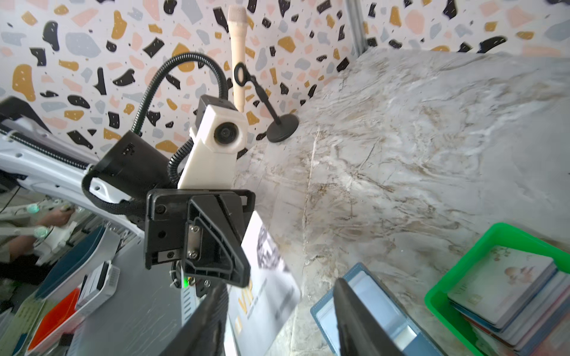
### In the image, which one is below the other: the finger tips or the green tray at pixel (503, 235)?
the finger tips

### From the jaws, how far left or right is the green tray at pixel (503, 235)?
0.259 metres right

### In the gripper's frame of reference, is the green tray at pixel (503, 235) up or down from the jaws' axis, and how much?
0.073 metres down

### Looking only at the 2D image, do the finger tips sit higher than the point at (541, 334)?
yes

